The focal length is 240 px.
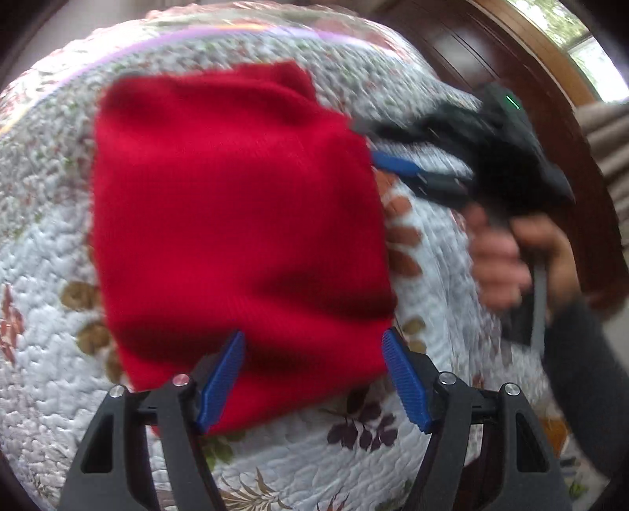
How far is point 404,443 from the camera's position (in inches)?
8.24

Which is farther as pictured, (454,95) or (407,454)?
(454,95)

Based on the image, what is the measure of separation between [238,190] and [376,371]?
0.547 feet

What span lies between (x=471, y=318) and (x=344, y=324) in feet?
0.725

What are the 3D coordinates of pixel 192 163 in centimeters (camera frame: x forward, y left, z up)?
(13.2, 8.0, 6.8)

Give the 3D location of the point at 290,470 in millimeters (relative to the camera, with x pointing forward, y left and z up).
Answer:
(164, 24, -187)

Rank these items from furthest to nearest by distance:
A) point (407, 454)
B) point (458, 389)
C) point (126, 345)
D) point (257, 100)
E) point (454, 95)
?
1. point (454, 95)
2. point (407, 454)
3. point (257, 100)
4. point (126, 345)
5. point (458, 389)

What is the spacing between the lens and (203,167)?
135mm

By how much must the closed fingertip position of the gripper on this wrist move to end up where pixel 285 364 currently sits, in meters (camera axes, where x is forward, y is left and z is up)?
(0.018, 0.019, -0.029)

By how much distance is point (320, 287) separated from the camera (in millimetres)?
167

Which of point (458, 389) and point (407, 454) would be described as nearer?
point (458, 389)

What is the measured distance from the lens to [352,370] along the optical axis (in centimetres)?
16.5

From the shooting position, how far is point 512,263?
12.9 centimetres

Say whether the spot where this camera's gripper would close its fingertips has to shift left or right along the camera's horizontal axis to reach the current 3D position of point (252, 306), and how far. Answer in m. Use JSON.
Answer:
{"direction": "left", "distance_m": 0.039}

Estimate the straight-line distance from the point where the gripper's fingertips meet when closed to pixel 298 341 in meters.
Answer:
0.028

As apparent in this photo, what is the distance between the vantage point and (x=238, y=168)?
145mm

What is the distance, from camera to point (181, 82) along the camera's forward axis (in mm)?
129

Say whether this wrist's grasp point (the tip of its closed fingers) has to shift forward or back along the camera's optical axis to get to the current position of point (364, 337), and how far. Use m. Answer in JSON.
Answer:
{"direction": "forward", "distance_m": 0.045}

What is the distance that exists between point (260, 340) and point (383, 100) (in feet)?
0.924

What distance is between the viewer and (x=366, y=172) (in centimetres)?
19.1

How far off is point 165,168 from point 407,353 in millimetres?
173

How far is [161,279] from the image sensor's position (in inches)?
4.89

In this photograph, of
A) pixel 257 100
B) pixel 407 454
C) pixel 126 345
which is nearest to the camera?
pixel 126 345

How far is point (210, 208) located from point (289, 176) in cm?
5.9

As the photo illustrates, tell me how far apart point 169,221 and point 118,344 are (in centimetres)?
9.7

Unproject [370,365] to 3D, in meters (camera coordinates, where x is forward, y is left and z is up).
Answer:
(0.171, -0.041, -0.075)

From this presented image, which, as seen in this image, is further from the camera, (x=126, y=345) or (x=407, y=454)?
(x=407, y=454)
